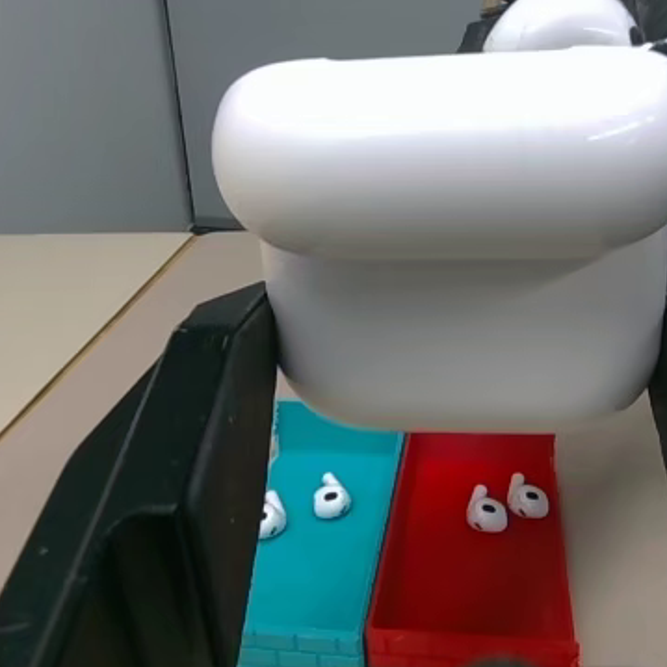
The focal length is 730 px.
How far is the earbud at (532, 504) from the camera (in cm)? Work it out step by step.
Real size ≈ 2.0 cm
Edge pixels: (510, 487), (545, 514)
Size in the image = √((545 - 510)² + (514 - 487)²) = 44 px
Depth = focal length × real size / size in the image = 730 × 2.0 / 44 = 33.2 cm
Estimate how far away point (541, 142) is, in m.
0.071
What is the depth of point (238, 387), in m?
0.079
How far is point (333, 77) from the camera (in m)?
0.077
